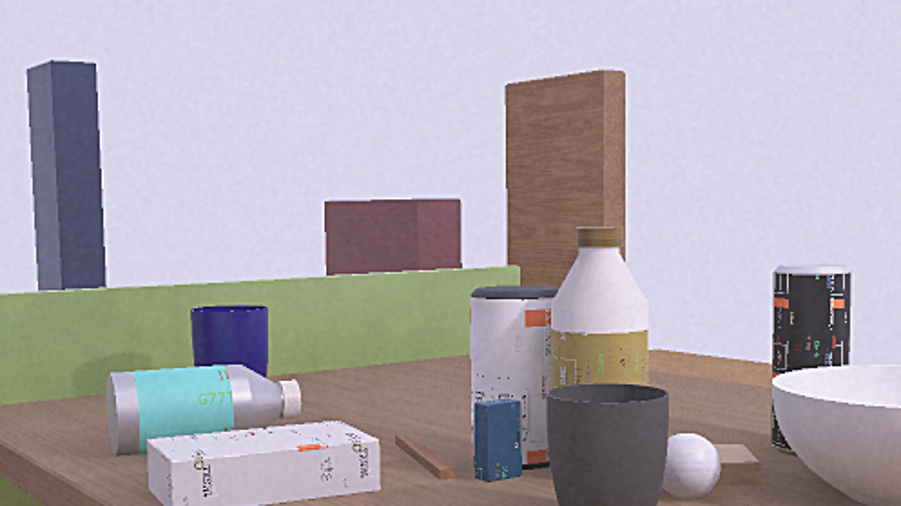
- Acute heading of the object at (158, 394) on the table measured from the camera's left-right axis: 24°
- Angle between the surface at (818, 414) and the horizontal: 85°
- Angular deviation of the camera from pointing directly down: 88°
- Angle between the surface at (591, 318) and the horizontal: 90°
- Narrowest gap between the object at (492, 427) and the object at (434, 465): 12 mm
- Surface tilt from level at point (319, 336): 90°
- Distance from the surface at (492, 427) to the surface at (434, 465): 53 mm
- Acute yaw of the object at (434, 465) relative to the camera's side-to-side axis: 74°
